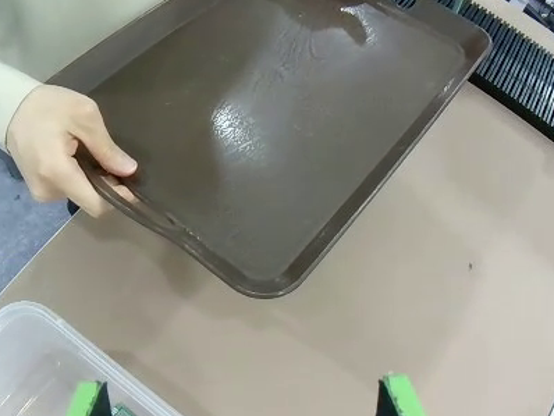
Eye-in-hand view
**Question:** Can you measure the spot at pixel 283,281 to the spot at pixel 48,138? I need it in mm. A rough figure will do. Use a full sentence.
**Answer:** Measured in 3D, the distance from the spot at pixel 283,281 to the spot at pixel 48,138 is 210 mm.

**Question:** So how far away from us is the spot at pixel 48,138 in this picture? I need it in mm. A rough figure will do. Use a full sentence.
**Answer:** The range from the camera to the spot at pixel 48,138 is 354 mm.

**Question:** Is the spot at pixel 131,260 set back farther from the camera than the spot at pixel 464,121? Return a boolean.
**Answer:** False

